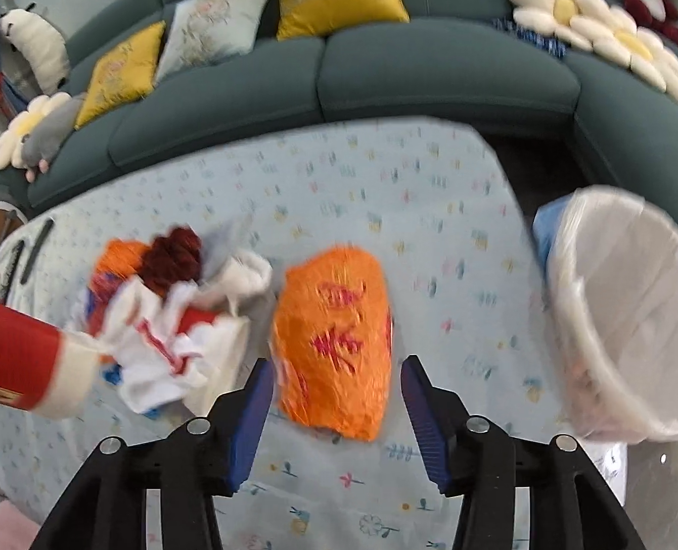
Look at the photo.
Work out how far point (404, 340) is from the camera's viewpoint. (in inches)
8.9 in
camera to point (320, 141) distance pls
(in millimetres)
372 mm
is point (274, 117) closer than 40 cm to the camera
no
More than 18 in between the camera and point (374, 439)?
no
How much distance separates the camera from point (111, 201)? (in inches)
16.2 in
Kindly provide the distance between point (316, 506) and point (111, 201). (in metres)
0.518 m
